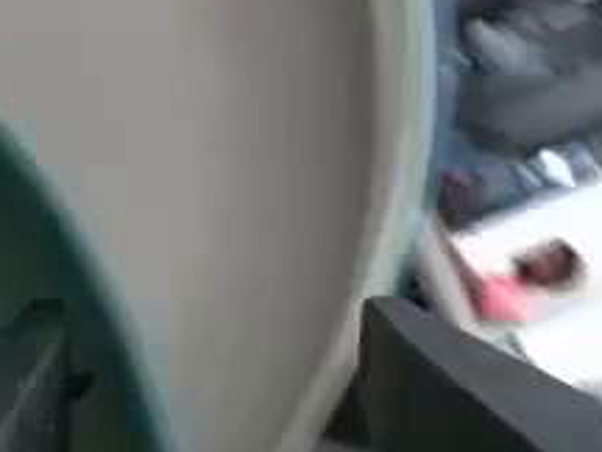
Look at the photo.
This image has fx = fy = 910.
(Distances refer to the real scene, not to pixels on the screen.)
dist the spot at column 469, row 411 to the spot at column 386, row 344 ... 19 millimetres
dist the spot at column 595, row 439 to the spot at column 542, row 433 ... 4 millimetres
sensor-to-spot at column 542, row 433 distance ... 76 millimetres
